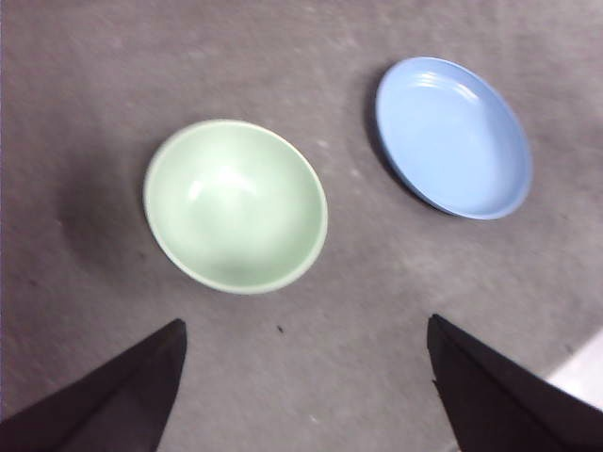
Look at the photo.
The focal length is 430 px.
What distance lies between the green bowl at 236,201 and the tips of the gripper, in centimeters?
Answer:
25.9
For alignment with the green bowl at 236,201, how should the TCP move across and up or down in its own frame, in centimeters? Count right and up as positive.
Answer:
(-6.4, -3.8)
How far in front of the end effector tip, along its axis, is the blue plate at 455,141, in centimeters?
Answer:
39.6
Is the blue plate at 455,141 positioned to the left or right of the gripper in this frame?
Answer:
right
